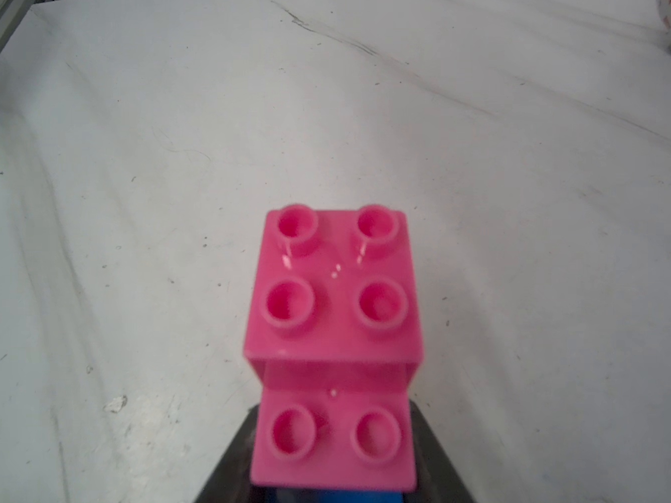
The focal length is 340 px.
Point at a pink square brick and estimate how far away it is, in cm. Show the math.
Position in the image: (333, 439)
Opposite edges: (256, 437), (411, 441)
Apparent size = sqrt((411 - 256)^2 + (441 - 437)^2) = 155 px
Actual size: about 2.9 cm
Depth = focal length * actual size / apparent size = 340 * 2.9 / 155 = 6.4 cm
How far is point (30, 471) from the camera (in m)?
0.116
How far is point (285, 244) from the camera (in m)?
0.069
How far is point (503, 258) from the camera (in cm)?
15.6
